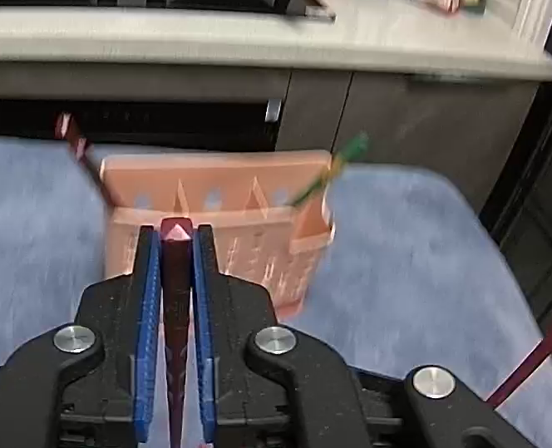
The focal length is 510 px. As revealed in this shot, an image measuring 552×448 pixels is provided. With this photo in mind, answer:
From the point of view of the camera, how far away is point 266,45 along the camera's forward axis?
79.1 centimetres

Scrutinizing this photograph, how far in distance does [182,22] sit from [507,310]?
65.3cm

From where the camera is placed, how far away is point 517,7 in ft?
3.52

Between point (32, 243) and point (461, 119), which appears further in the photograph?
point (461, 119)

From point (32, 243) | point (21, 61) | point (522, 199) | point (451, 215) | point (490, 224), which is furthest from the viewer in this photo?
point (490, 224)

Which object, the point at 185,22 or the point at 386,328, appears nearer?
the point at 386,328

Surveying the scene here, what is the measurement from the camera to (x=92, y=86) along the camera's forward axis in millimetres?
773

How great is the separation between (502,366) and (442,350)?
0.238 ft

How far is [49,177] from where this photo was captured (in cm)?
54.3

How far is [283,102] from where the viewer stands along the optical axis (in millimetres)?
902

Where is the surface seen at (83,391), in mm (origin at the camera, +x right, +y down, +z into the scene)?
(-27, 26, 70)

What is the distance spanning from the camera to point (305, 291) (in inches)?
18.55

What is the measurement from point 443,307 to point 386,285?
0.07m

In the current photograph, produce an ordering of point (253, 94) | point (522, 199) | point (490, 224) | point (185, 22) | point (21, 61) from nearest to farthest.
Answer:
point (21, 61)
point (185, 22)
point (253, 94)
point (522, 199)
point (490, 224)

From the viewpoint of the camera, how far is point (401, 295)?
53.4 centimetres

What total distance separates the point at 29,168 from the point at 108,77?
285mm

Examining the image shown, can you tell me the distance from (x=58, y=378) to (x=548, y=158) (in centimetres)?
129.7

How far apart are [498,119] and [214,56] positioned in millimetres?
688

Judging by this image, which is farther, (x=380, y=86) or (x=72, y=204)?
(x=380, y=86)

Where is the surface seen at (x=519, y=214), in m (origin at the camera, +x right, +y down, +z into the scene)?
(0.654, 0.008, 1.264)

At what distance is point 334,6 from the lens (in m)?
0.98

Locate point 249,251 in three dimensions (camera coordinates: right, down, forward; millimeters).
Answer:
(-20, 21, 392)

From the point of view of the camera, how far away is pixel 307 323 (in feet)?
1.59
